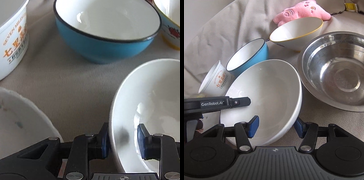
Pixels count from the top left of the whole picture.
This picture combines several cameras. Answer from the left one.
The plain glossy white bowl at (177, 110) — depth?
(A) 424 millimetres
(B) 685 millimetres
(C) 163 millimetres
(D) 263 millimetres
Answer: (C)
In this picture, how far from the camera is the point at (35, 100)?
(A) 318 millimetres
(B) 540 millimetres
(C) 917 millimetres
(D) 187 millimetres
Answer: (D)
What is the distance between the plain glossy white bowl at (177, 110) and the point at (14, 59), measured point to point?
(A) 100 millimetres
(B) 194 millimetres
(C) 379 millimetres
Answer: (B)
